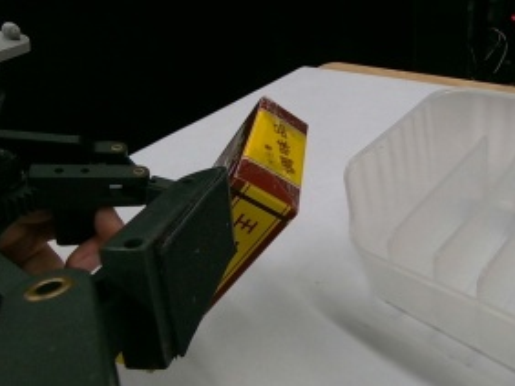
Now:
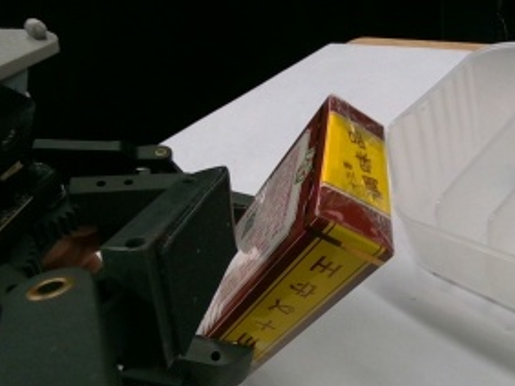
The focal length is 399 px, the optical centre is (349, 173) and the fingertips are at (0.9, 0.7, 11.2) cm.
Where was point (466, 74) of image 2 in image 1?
[425, 114]
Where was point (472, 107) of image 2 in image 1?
[429, 144]
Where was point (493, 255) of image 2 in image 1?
[438, 288]
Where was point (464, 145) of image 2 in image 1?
[420, 180]
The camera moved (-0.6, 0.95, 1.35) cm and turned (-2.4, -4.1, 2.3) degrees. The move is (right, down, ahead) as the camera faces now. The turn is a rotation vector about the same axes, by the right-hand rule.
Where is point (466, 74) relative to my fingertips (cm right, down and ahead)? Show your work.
In image 1: (425, 114)
Lens distortion: small, but there's too little parallax to triangulate reliably
Depth ≈ 26.4 cm
Right of the camera = (x - centre x) × depth / focal length = (466 - 349) × 26.4 / 399 = 7.7 cm
Down from the camera = (y - centre y) × depth / focal length = (74 - 173) × 26.4 / 399 = -6.6 cm
From the fingertips = (right, down, depth) - fingertips = (7.7, -6.6, 26.4) - (0.9, 0.7, 11.2) = (6.8, -7.3, 15.2) cm
Would closing now pinch that exact spot? no
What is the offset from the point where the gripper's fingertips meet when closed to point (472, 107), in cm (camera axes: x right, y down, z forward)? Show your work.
In image 1: (429, 144)
Lens distortion: small
With the camera's turn undone = (429, 144) rotated by (2.4, 4.1, -2.3) degrees = (458, 123)
Parallax in y = 123 - 107 = 16 px
Pixels from centre = 123 - 173 = -50 px
Depth = (focal length × move down - pixels from centre × move ahead) / parallax = (399 × 0.95 - (-50) × 1.35) / 16 = (379.05 - (-67.5)) / 16 = 446.55 / 16 = 27.9 cm
Right of the camera = (x - centre x) × depth / focal length = (472 - 349) × 27.9 / 399 = 8.6 cm
Down from the camera = (y - centre y) × depth / focal length = (107 - 173) × 27.9 / 399 = -4.6 cm
From the fingertips = (right, down, depth) - fingertips = (8.6, -4.6, 27.9) - (0.9, 0.7, 11.2) = (7.7, -5.3, 16.7) cm
Would closing now pinch that exact spot? no
